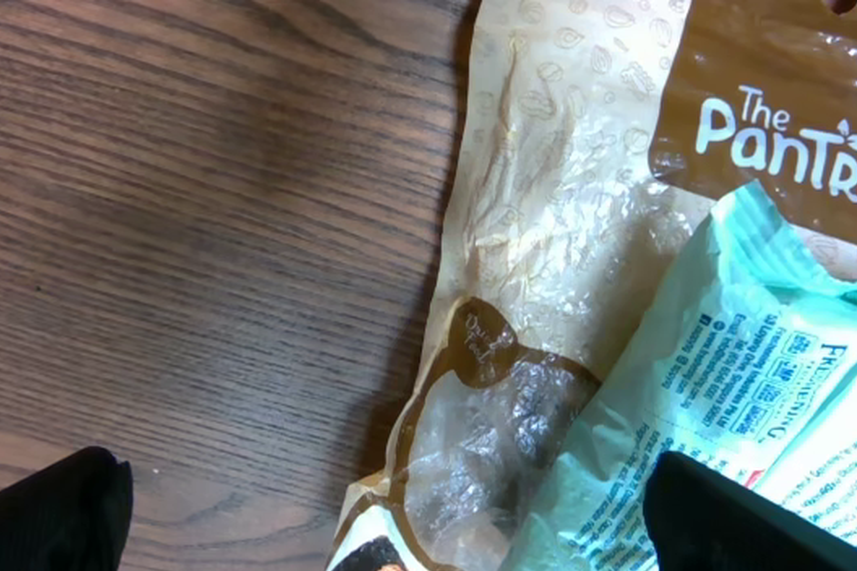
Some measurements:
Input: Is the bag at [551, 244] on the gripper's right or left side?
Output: right
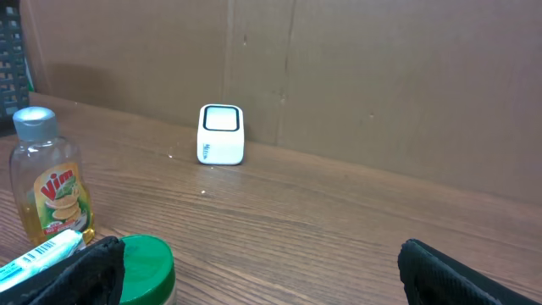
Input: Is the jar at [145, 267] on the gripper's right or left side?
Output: left
